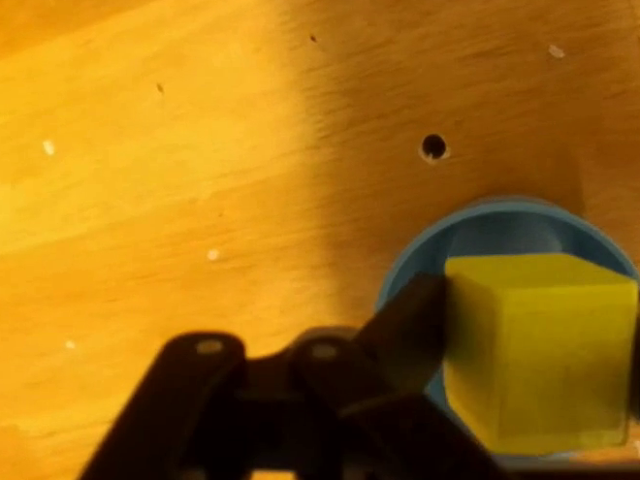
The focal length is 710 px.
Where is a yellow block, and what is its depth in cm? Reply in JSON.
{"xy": [540, 306], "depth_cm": 14.2}
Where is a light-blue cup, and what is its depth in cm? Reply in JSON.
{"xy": [510, 224], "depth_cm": 25.6}
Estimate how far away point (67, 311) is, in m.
0.323
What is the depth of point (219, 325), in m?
0.310
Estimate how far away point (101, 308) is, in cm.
31.9
